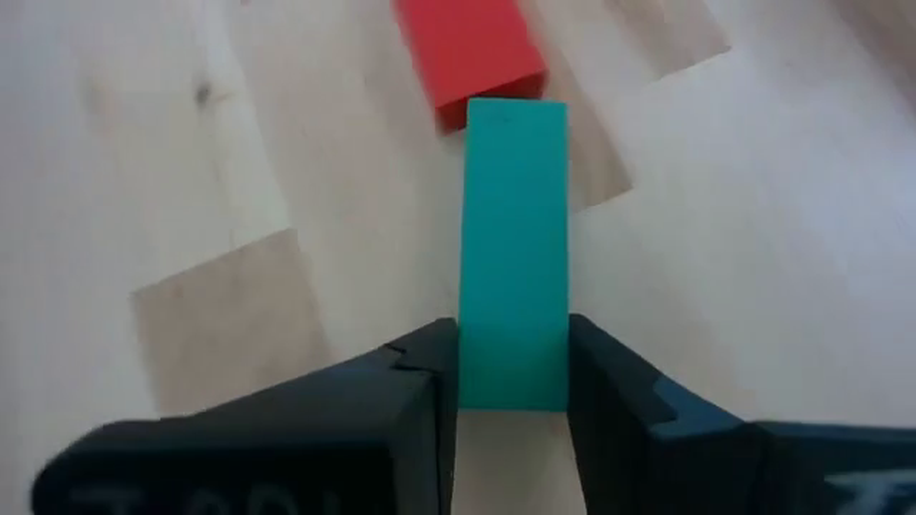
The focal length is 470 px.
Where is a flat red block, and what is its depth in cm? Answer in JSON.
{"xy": [465, 57], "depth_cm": 11.6}
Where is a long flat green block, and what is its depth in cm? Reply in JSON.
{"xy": [511, 245], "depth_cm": 9.6}
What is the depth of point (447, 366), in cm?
7.8
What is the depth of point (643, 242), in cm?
11.4
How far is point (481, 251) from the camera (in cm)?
9.6
